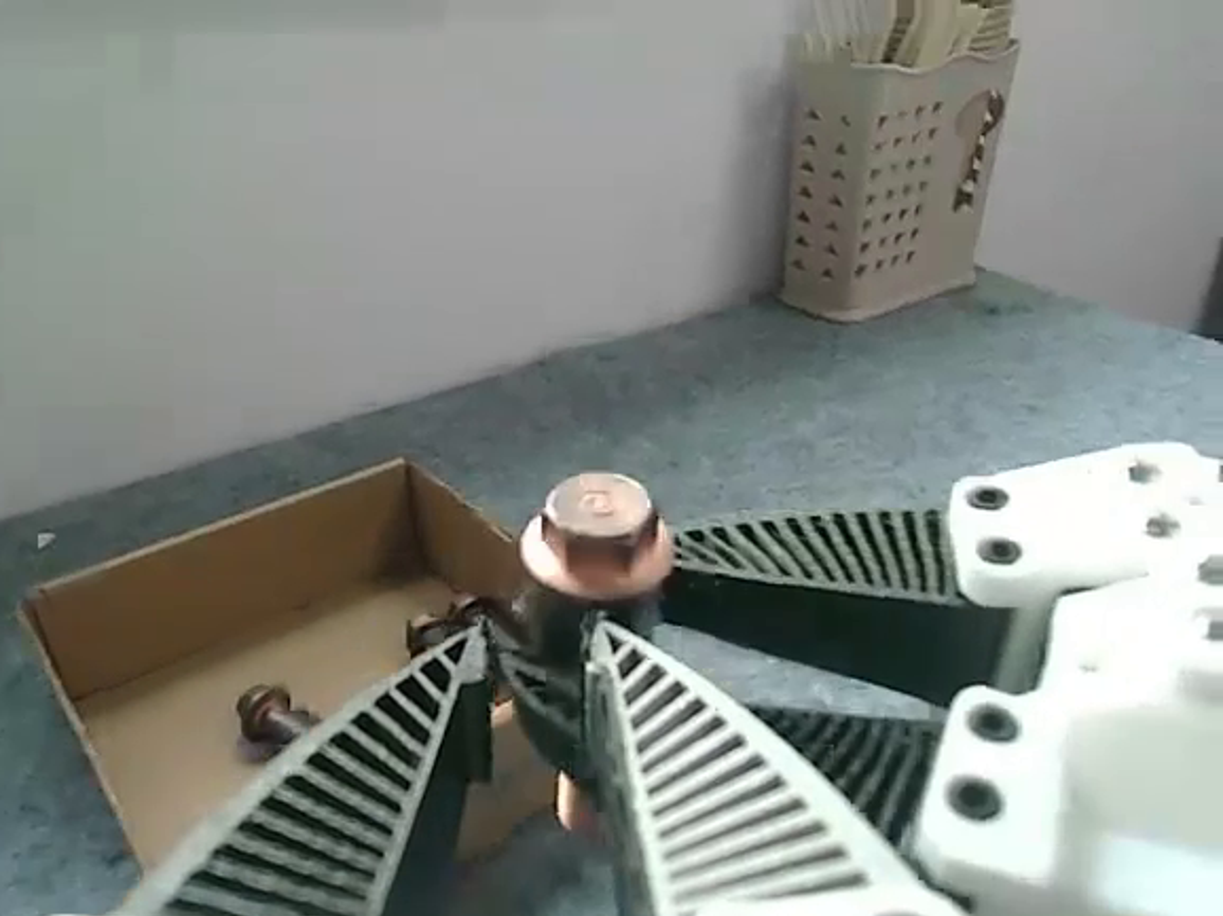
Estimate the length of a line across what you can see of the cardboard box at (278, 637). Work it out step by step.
True span ≈ 16.2 cm
Edges: (79, 734), (500, 531)
Span in pixels = √((500 - 79)² + (734 - 531)²) = 467 px
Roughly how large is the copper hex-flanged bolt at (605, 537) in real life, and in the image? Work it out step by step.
True span ≈ 2.1 cm
Edges: (521, 537), (671, 537)
Span in pixels = 671 - 521 = 150 px
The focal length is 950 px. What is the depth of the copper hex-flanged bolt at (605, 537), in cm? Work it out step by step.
Depth = focal length × true span / span in pixels = 950 × 2.1 / 150 = 13.3 cm
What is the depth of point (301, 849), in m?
0.091
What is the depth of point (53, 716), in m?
0.340
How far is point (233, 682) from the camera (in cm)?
35.1
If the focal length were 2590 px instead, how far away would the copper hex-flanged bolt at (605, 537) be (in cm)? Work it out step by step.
Depth = focal length × true span / span in pixels = 2590 × 2.1 / 150 = 36.3 cm
